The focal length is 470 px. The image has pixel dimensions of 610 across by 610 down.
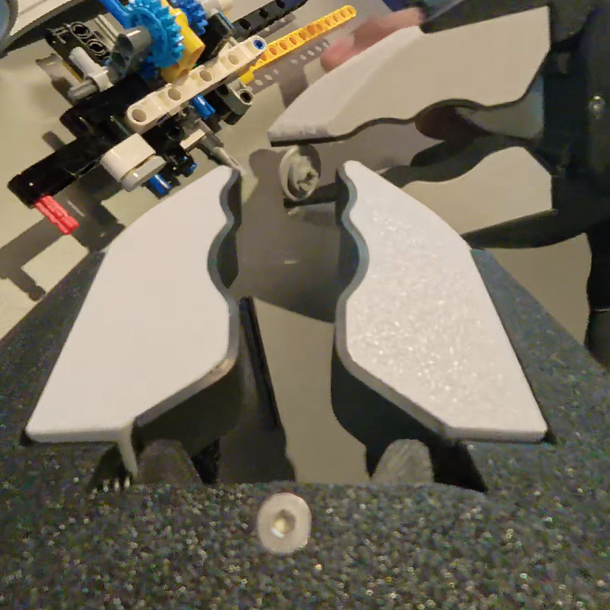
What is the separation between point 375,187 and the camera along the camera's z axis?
0.111 m

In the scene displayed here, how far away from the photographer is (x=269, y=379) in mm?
180

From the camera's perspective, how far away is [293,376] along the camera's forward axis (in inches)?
7.49

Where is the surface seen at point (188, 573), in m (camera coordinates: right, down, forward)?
(-0.012, 0.025, 0.053)

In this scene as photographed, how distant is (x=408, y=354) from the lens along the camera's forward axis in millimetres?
77

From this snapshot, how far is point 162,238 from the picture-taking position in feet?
0.314

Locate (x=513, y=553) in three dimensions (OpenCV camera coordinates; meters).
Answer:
(0.021, 0.023, 0.055)

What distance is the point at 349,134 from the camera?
0.136 meters

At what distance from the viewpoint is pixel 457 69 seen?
132mm

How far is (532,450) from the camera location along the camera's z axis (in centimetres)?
6.7

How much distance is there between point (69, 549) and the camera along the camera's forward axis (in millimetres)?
54

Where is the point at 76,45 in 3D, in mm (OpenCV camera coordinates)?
(-81, -93, 147)
